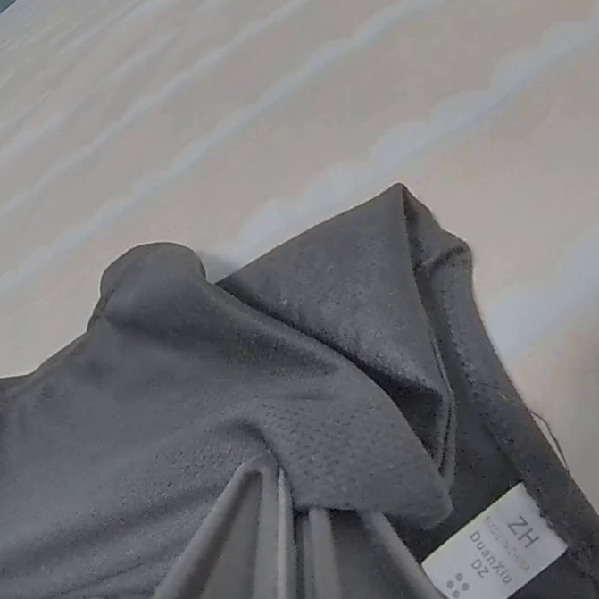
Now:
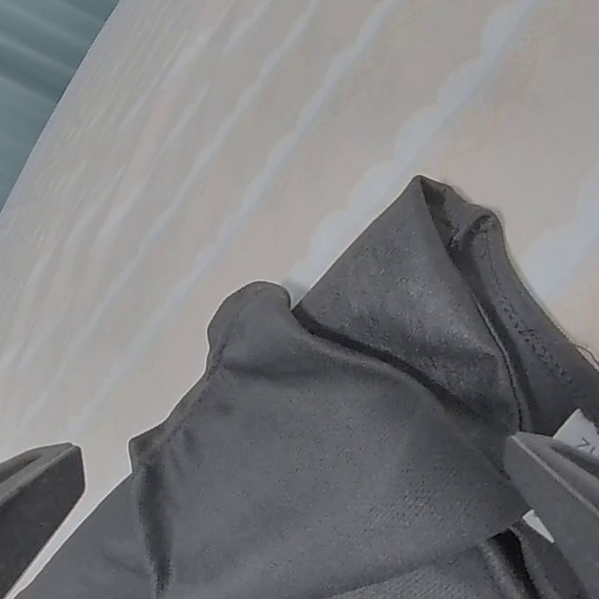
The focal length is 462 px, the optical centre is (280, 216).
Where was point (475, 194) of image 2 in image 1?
[449, 223]
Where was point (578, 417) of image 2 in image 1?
[519, 492]
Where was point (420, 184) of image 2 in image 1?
[400, 192]
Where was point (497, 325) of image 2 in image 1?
[449, 365]
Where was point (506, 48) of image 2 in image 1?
[516, 91]
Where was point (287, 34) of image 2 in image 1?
[278, 9]
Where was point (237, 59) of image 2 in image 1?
[213, 17]
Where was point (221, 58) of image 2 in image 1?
[196, 12]
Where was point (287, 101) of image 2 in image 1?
[258, 72]
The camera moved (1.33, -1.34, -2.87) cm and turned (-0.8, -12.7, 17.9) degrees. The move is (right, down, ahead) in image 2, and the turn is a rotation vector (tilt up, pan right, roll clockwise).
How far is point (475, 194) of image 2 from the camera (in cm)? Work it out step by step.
Match in image 1: (449, 223)
Lens distortion: too large to triangulate
Depth by eye ≈ 16.0 cm
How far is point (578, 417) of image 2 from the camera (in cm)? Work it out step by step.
Match in image 1: (519, 492)
Lens distortion: too large to triangulate
Depth by eye ≈ 10.7 cm
